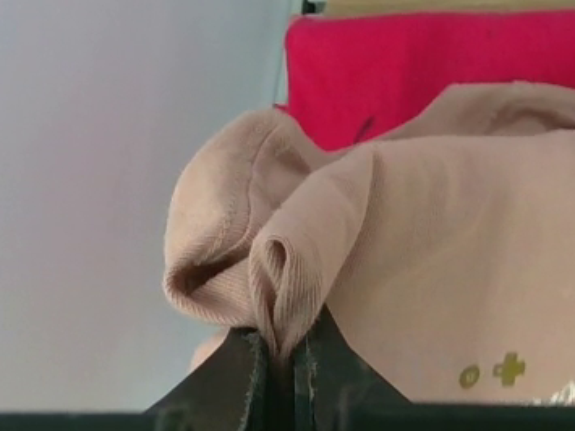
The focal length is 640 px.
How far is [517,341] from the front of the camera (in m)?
0.178

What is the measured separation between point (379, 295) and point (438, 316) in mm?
22

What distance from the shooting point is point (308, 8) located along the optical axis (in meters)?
0.425

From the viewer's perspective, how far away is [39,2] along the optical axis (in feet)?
1.042

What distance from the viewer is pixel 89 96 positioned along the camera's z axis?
1.145 ft

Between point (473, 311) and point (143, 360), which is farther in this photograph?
point (143, 360)

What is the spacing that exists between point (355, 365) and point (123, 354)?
321mm

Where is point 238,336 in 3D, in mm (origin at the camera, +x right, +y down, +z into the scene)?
(-9, 22, 116)

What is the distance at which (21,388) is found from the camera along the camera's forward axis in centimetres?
34.4

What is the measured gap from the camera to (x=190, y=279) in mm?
130

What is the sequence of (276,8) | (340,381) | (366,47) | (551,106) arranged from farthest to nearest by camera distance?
(276,8), (366,47), (551,106), (340,381)

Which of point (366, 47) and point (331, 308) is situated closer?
point (331, 308)

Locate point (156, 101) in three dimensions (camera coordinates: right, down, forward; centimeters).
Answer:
(-7.8, -6.8, 38.3)

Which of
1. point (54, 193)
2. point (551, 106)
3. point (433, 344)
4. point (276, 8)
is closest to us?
point (433, 344)

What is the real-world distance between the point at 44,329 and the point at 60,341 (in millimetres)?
14

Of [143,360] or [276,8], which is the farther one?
[276,8]

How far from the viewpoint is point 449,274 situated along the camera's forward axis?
0.163 m

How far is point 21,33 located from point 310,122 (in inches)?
5.96

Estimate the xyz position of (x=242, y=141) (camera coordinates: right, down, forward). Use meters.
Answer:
(-0.009, -0.015, 0.134)

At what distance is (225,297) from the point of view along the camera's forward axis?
0.406 feet

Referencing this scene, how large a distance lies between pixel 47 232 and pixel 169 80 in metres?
0.117

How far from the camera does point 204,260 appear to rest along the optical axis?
12.7 cm

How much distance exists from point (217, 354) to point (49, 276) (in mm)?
266
